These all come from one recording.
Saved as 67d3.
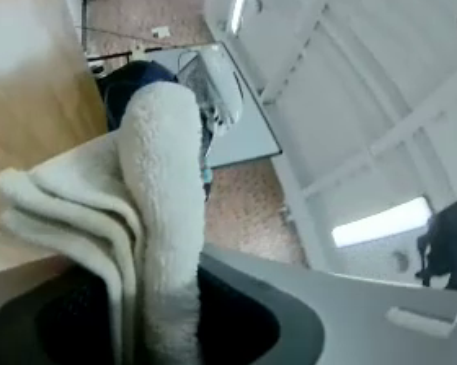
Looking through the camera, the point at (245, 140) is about 1.69 m away.
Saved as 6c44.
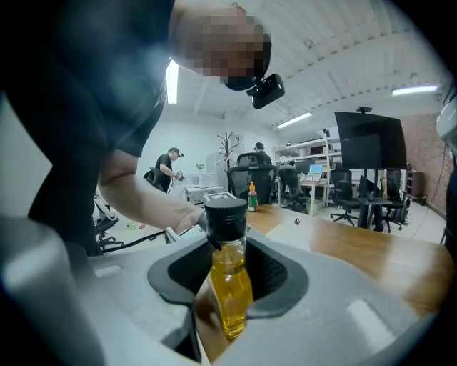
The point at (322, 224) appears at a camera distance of 0.36 m.
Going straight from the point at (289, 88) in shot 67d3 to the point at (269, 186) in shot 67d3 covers 1.41 m.
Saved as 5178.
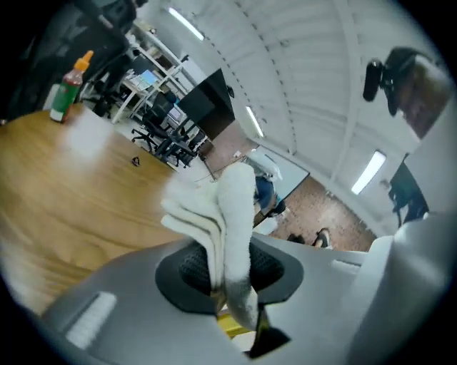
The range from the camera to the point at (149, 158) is 0.36 m.
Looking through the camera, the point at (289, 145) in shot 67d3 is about 3.74 m away.
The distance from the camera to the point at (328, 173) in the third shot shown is 2.44 m.
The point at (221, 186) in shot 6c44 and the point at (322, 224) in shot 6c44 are 2.04 m apart.
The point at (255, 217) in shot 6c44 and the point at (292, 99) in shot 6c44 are 3.39 m apart.
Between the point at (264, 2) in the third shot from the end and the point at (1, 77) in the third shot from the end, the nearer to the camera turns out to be the point at (1, 77) in the third shot from the end.
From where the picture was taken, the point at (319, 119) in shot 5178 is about 1.69 m away.
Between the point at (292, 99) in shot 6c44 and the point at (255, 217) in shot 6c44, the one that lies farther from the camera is the point at (292, 99) in shot 6c44.
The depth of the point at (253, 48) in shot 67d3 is 3.90 m.
